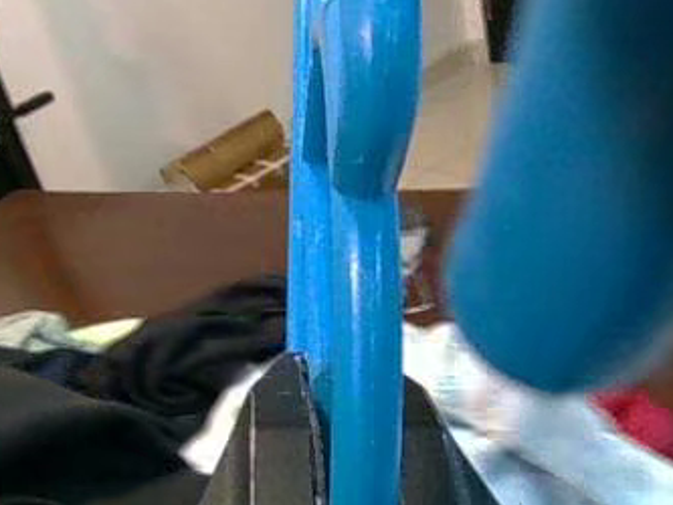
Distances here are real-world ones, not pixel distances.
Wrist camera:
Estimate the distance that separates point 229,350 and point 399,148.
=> ~0.269 m
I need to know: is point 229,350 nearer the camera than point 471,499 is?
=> no
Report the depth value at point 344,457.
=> ~0.069 m
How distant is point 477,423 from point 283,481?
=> ~0.210 m
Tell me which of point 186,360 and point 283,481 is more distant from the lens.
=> point 186,360
